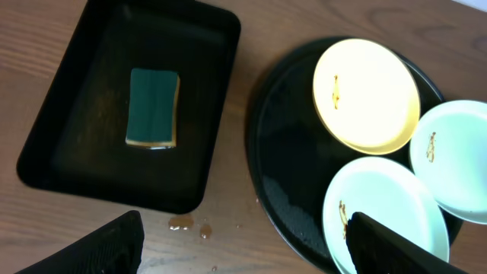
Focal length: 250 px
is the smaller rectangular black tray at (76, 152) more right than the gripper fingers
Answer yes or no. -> no
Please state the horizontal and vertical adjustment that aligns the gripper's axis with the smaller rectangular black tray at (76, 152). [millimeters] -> Left by 199 mm, down by 71 mm.
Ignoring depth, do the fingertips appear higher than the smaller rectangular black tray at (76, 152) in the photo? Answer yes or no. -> No.
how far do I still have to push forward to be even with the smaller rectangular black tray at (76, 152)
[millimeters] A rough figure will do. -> Approximately 180 mm.
